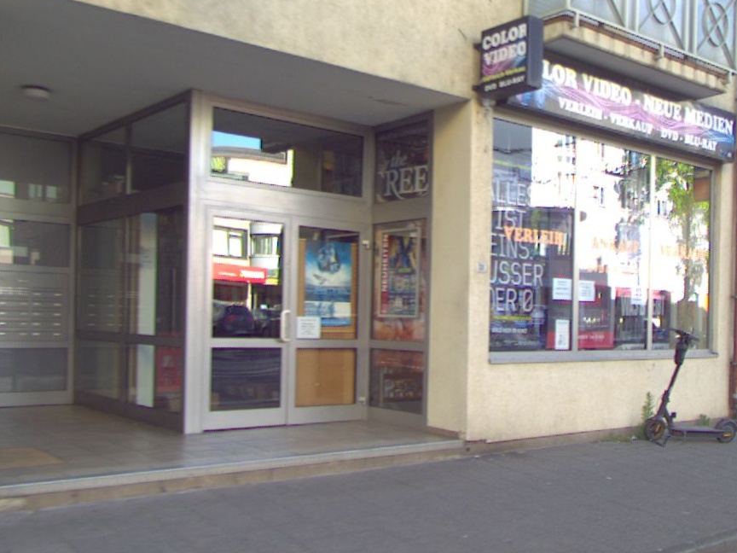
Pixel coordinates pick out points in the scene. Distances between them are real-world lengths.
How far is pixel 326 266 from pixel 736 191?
5491 mm

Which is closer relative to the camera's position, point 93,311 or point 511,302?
point 511,302

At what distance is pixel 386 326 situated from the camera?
894cm

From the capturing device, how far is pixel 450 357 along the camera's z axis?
26.1ft

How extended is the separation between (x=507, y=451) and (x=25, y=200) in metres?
5.96

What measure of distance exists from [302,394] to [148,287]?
190 cm

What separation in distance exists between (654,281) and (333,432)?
4247 mm

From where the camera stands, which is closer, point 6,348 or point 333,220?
point 333,220

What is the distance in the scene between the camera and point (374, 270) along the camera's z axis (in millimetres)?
8856

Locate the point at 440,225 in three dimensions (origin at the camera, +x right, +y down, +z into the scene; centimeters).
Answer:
(70, -46, 814)

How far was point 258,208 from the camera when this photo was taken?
26.7 feet

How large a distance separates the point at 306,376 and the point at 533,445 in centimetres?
235

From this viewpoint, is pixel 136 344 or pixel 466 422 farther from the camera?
pixel 136 344

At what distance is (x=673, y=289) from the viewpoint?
35.9 ft

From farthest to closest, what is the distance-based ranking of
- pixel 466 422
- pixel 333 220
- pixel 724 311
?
1. pixel 724 311
2. pixel 333 220
3. pixel 466 422

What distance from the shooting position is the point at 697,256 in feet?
34.9

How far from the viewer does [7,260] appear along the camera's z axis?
31.3 ft

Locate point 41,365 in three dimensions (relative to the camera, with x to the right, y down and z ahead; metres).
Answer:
(-3.73, 0.98, 9.70)

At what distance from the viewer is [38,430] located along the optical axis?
7534 millimetres

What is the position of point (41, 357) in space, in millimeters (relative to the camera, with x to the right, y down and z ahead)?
(-3732, 891, 9715)

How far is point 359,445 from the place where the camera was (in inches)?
279

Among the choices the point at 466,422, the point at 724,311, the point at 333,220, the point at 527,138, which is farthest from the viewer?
the point at 724,311

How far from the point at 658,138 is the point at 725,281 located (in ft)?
7.21
